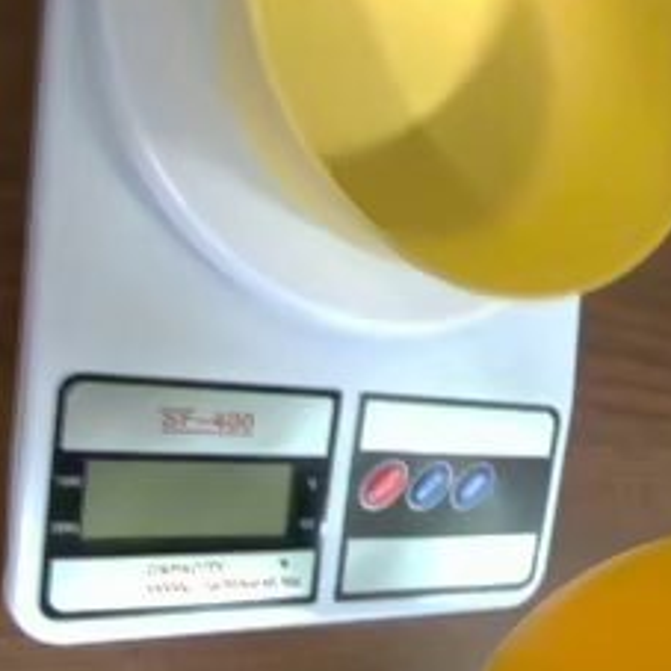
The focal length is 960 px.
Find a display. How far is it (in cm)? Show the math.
Location: (152, 498)
Edge pixels: (84, 501), (288, 501)
Apparent size = 288 - 84 = 204 px
Actual size ~ 4.8 cm
Depth = focal length * actual size / apparent size = 960 * 4.8 / 204 = 22.6 cm
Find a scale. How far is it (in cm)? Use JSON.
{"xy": [288, 441], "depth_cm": 23.8}
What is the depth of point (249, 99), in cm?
18.1
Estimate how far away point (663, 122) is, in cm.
23.1
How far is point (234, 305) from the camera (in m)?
0.22
